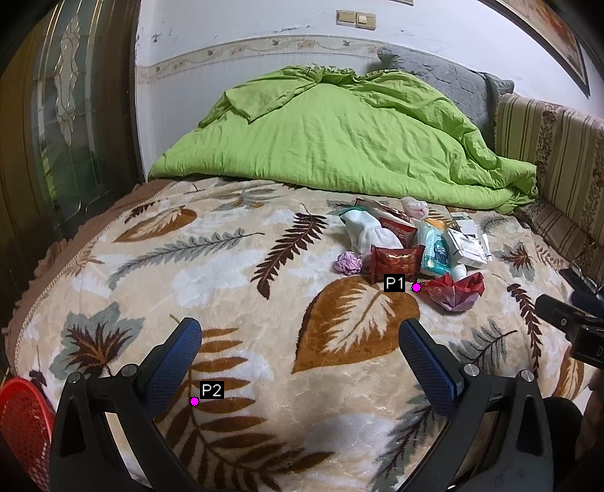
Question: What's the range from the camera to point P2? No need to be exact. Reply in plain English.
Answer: As far as I can tell, point P2 is 6 inches from the camera.

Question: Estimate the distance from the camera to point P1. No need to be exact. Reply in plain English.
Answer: The distance from the camera to point P1 comes out to 11 inches.

